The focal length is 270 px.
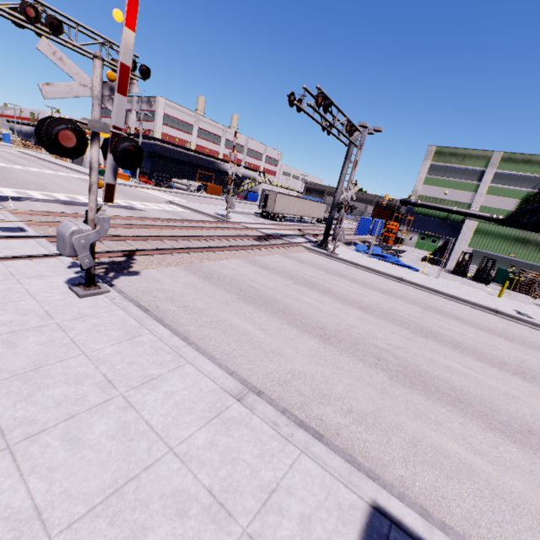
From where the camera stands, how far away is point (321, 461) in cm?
371

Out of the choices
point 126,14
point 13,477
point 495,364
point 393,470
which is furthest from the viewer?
point 495,364

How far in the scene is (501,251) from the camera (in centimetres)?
2475

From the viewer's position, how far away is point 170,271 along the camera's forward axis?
10.2 meters

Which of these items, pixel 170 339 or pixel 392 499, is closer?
pixel 392 499

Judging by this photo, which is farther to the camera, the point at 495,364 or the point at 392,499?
the point at 495,364

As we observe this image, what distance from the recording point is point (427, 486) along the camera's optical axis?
4035mm

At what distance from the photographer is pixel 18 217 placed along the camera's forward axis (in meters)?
11.9

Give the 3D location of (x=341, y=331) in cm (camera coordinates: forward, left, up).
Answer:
(847, -224, -192)

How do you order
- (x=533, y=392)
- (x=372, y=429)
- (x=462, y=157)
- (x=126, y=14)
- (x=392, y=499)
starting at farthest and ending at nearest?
(x=462, y=157), (x=533, y=392), (x=126, y=14), (x=372, y=429), (x=392, y=499)

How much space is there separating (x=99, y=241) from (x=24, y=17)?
9.51 metres

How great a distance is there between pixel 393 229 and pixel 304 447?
3678 centimetres

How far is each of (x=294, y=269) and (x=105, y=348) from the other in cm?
1045

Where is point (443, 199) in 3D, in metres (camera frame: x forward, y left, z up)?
(40.06, -25.73, 10.45)

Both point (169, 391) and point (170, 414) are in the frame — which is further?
point (169, 391)

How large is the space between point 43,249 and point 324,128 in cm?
1555

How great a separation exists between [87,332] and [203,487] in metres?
3.79

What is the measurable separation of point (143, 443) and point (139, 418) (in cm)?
40

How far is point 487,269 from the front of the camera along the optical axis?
2273 cm

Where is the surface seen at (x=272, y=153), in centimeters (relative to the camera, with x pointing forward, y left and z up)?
(7738, -60, 3349)

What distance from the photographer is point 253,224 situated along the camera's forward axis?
26.0 metres

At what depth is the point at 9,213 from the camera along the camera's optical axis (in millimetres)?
11625

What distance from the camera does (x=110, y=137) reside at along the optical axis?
6090 millimetres
